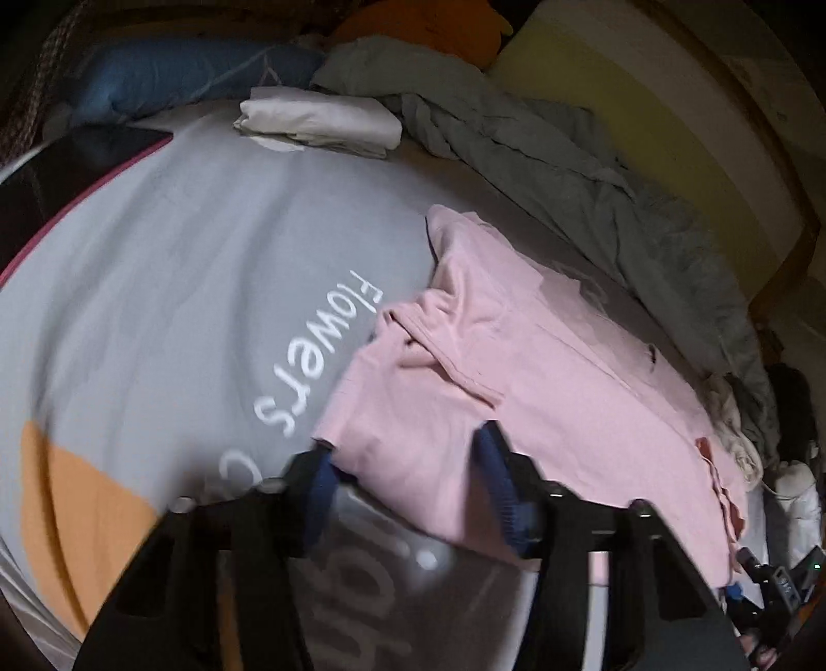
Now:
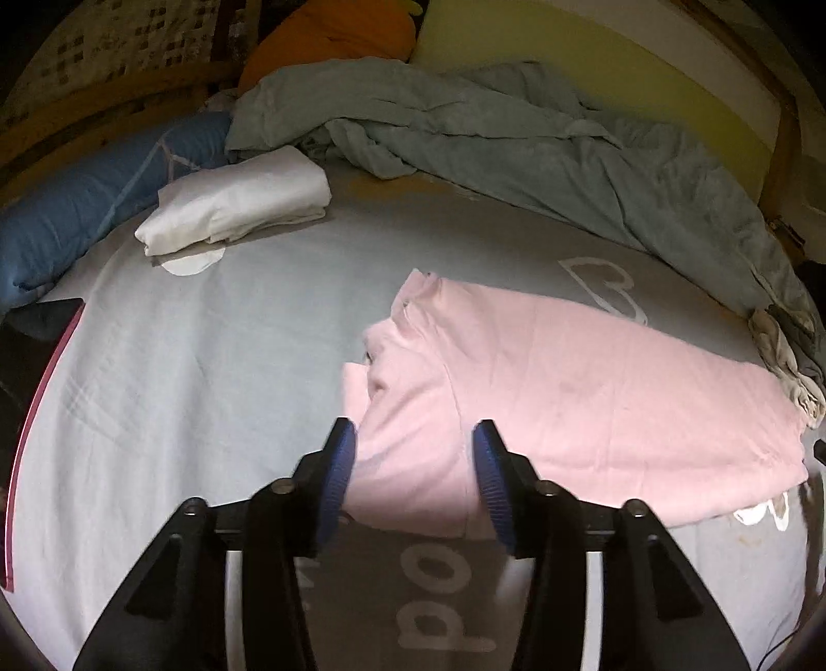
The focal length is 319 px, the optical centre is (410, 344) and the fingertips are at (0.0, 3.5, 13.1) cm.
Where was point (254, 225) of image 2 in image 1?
[333, 140]
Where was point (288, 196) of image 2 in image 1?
[370, 129]
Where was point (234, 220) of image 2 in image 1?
[322, 129]
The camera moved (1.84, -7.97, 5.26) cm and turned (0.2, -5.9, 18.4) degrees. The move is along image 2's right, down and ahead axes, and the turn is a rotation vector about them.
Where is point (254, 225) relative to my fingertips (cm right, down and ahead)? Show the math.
In image 1: (333, 140)
Lens distortion: too large to triangulate
Estimated depth: about 23.6 cm
Right of the camera: about -13.4 cm
Down from the camera: about -10.3 cm
From the fingertips = (right, down, depth) - fingertips = (-13.4, -10.3, 23.6) - (0.0, 3.5, 13.1) = (-13.4, -13.8, 10.5) cm
Between the fingers? no
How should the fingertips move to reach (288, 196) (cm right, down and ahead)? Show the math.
In image 1: (370, 129)
Lens distortion: too large to triangulate
Estimated depth: about 23.1 cm
Right of the camera: about -10.2 cm
Down from the camera: about -12.4 cm
From the fingertips = (right, down, depth) - fingertips = (-10.2, -12.4, 23.1) - (0.0, 3.5, 13.1) = (-10.2, -15.9, 10.0) cm
Between the fingers? no
